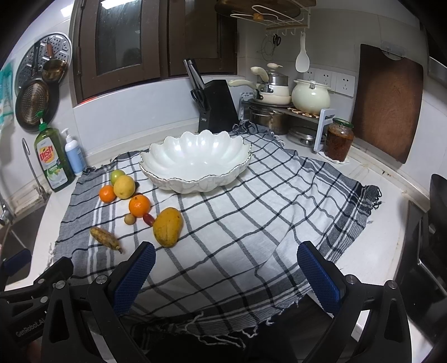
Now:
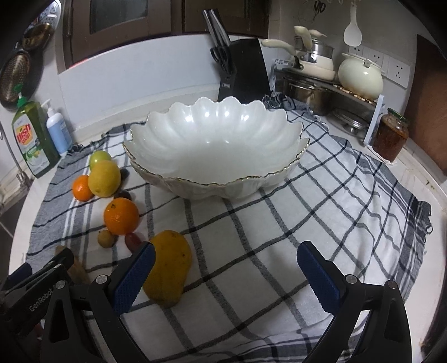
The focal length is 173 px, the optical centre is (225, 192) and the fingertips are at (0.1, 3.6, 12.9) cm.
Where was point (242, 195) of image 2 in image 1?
[209, 188]
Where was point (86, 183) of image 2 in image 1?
[111, 189]
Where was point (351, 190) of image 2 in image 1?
[292, 184]
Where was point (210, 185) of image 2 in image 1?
[191, 181]
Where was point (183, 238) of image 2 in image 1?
[178, 212]
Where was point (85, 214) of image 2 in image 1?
[110, 210]
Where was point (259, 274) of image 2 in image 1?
[221, 229]
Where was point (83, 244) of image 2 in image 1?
[111, 226]
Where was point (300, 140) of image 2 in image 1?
[248, 154]
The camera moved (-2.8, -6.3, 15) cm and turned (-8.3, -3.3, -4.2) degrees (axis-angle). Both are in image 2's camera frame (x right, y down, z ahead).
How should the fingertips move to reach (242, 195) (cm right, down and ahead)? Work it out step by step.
Same point in image 1: (209, 188)
Lens distortion: small
With the camera's turn undone = (209, 188) rotated by (8.3, 3.3, 4.2) degrees = (220, 162)
Shift in y = 162 - 195 = -33 px
Pixels from centre = 162 - 192 = -30 px
Depth = (focal length * move down - pixels from centre * move ahead) / shift = (173 * (-6.3) - (-30) * 15) / (-33) = (-1089.9 - (-450)) / (-33) = -639.9 / (-33) = 19.4 cm
Right of the camera = (x - centre x) * depth / focal length = (242 - 225) * 19.4 / 173 = 1.9 cm
Down from the camera = (y - centre y) * depth / focal length = (195 - 192) * 19.4 / 173 = 0.3 cm
Offset = (right, down, depth) - fingertips = (1.9, 0.3, 19.4) - (0.1, 3.6, 12.9) = (1.8, -3.3, 6.5) cm
Is that point where the fingertips would close? no
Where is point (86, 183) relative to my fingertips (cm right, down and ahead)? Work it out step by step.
Same point in image 1: (111, 189)
Lens distortion: too large to triangulate
Depth ≈ 21.2 cm
Right of the camera ≈ -22.6 cm
Down from the camera ≈ -1.4 cm
Offset = (right, down, depth) - fingertips = (-22.6, -1.4, 21.2) - (0.1, 3.6, 12.9) = (-22.7, -5.0, 8.3) cm
Is that point where the fingertips would close? no
